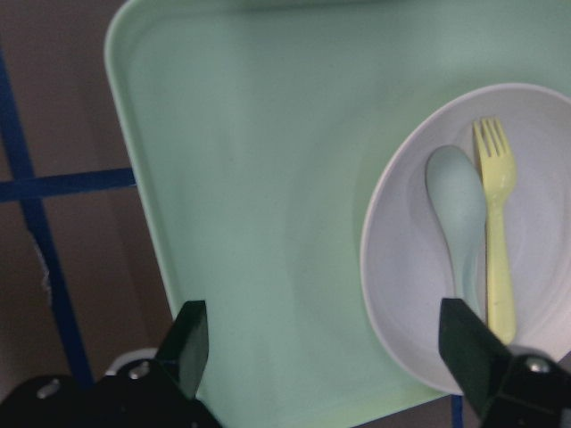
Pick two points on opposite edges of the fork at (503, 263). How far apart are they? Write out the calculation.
Actual size ≈ 15.4 cm
Edges: (492, 118), (509, 342)
Apparent size = √((509 − 492)² + (342 − 118)²) = 225 px
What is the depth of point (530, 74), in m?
0.277
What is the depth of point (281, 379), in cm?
26.2
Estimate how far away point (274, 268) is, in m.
0.249
